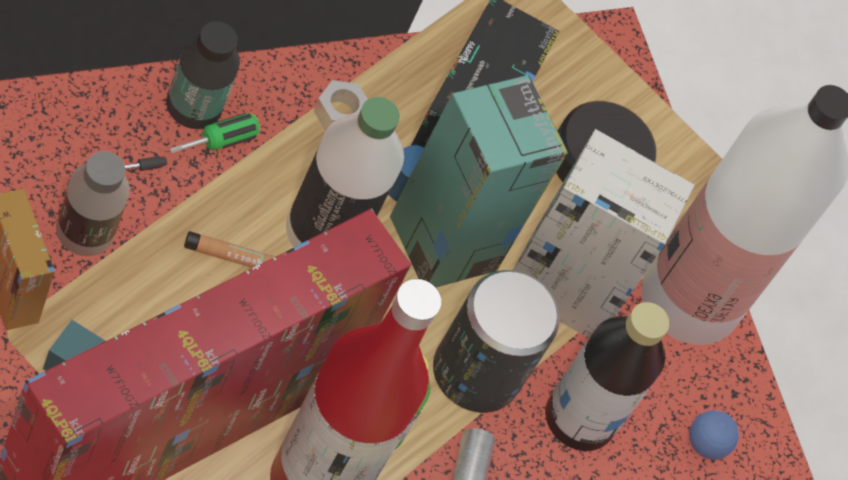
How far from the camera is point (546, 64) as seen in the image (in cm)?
241.9

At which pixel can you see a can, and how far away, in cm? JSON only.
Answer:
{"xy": [495, 341], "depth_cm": 214.2}

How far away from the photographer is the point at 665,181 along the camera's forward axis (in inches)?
85.93

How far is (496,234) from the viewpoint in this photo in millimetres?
2231

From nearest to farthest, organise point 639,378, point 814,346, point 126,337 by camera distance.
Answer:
point 126,337 → point 639,378 → point 814,346

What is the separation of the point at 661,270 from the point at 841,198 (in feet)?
3.274

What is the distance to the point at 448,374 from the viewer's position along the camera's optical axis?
7.248 feet

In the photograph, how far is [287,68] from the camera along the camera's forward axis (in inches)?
92.41

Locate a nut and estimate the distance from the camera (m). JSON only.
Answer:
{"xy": [341, 95], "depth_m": 2.335}

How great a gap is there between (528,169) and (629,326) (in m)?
0.142

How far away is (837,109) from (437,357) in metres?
0.380

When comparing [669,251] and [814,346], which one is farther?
[814,346]

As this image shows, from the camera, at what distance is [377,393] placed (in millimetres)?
1978

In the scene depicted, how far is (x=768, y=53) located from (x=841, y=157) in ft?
3.964

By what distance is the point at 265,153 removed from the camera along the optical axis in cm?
230.0

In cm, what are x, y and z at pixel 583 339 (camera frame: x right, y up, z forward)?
(13.0, -8.1, 229.4)

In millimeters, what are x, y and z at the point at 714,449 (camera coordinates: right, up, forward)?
(231, -167, 2242)

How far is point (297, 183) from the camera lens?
90.33 inches
